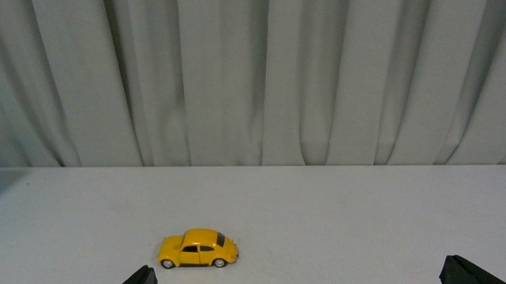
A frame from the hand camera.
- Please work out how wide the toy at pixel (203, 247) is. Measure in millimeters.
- 43 millimeters.
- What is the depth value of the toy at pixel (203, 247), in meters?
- 0.416 meters.
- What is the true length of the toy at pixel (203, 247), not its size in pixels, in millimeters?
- 93 millimeters.
